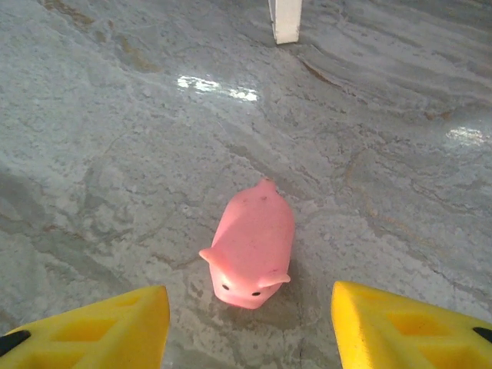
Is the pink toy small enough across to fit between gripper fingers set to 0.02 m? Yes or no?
no
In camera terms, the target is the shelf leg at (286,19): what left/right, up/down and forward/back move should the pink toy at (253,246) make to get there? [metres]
right: 0.016; up: 0.099; forward: 0.031
